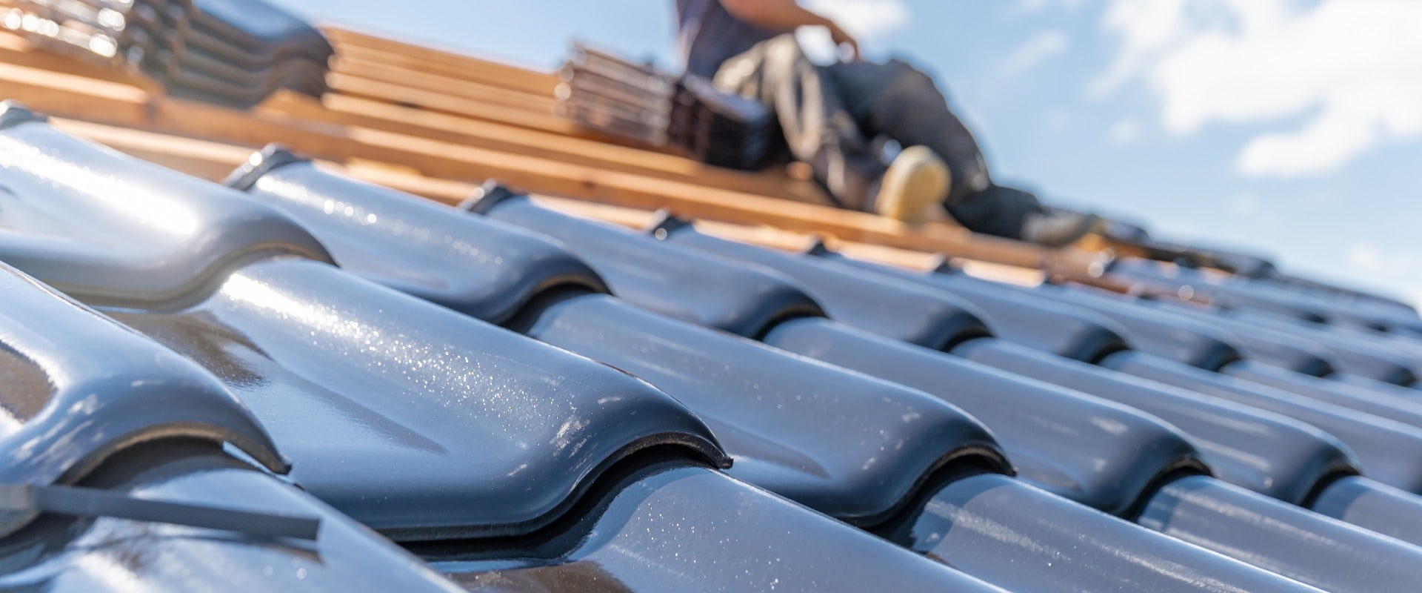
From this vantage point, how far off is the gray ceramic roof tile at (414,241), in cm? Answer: about 153 centimetres
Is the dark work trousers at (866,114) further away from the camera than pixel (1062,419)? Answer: yes
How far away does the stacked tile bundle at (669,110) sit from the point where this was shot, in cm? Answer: about 335 centimetres
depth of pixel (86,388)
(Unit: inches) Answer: about 44 inches
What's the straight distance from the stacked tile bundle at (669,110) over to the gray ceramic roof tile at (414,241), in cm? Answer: about 186 centimetres
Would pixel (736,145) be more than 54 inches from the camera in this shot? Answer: yes
